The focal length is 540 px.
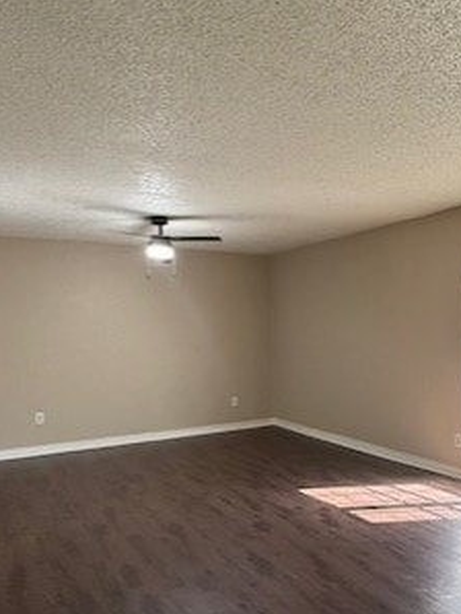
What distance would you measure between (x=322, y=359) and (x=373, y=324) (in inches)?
42.5

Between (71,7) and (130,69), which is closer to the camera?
(71,7)

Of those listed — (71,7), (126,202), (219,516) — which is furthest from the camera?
(126,202)

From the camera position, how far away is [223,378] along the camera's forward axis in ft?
24.7

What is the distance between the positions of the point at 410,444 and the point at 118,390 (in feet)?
12.1

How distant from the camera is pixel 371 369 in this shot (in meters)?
5.81

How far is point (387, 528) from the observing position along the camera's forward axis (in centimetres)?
351

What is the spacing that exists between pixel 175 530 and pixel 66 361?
11.3 feet

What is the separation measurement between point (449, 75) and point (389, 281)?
3413 mm

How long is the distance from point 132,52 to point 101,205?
107 inches

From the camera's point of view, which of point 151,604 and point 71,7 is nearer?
point 71,7

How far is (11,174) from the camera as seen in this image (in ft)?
13.7

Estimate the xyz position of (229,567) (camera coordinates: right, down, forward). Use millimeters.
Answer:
(-1, 1577, 3064)

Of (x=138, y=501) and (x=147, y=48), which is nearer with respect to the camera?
(x=147, y=48)

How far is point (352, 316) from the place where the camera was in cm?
616

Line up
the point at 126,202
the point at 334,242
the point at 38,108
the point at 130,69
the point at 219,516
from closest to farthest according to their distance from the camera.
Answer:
the point at 130,69
the point at 38,108
the point at 219,516
the point at 126,202
the point at 334,242

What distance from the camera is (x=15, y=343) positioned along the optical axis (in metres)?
6.51

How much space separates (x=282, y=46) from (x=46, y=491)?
4.25 meters

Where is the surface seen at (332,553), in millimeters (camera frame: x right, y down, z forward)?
(651, 1582, 3166)

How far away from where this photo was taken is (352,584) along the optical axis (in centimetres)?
272

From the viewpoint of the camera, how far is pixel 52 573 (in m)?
3.18

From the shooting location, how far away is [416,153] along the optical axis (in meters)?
3.41

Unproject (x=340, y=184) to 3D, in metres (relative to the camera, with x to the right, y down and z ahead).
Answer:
(0.86, -0.88, 4.13)
